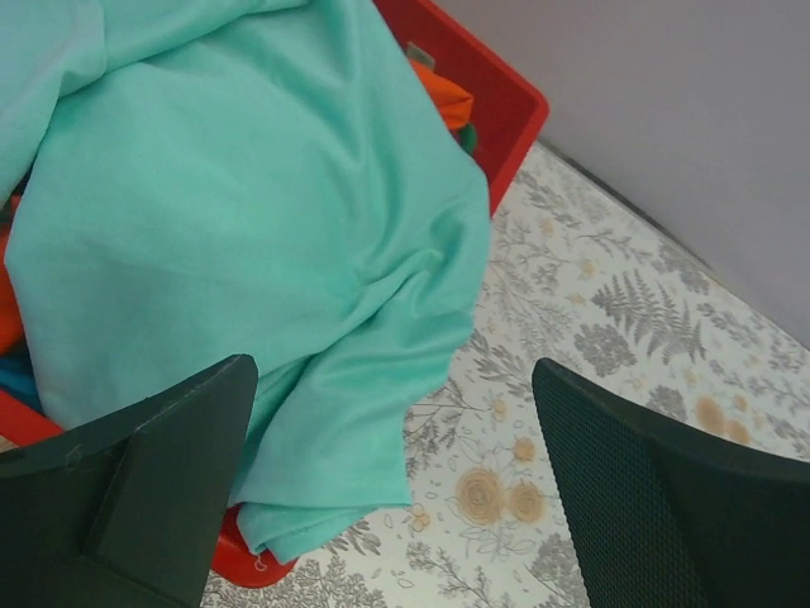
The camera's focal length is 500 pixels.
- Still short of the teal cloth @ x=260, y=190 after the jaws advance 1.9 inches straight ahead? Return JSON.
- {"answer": true}
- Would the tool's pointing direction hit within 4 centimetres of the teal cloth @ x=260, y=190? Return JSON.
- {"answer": false}
